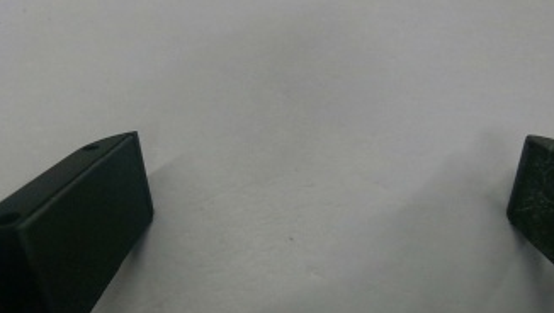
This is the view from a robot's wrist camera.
Taking pixel x=124, y=233 as the reference, how far behind it is pixel x=337, y=267 in depth? Reply in plain English.
Answer:
Pixel x=337, y=267 sits 3.4 centimeters further back.
Distance from camera to pixel x=247, y=157: does it exceed 5.6 centimeters? (Y/N)
Answer:
Y
Taking depth into account, what's the distance between pixel x=247, y=157 and pixel x=172, y=99? Reply in plain English.
Answer:
Around 3.8 centimeters, point to point.
Let me know the depth of pixel x=48, y=87. Reply in plain English.
Answer:
Roughly 15.2 centimeters.
Report the depth value at pixel x=22, y=118. Reply in plain English.
Answer:
Roughly 14.9 centimeters.
